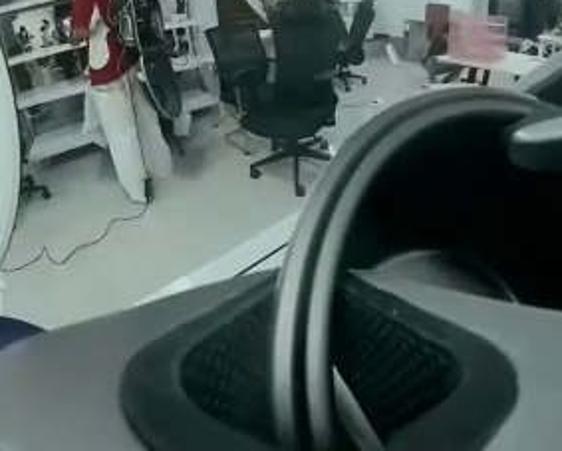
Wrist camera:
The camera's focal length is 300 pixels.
the surface at column 171, row 80 distance from lens (m): 1.72
lens-to-surface at column 253, row 102 distance (m): 1.92
the surface at column 249, row 227 z-depth (m): 1.76
the surface at column 376, row 108 depth (from camera) (m): 2.77
range to the surface at column 336, row 128 (m): 2.53
the surface at column 149, row 140 depth (from camera) (m): 1.87
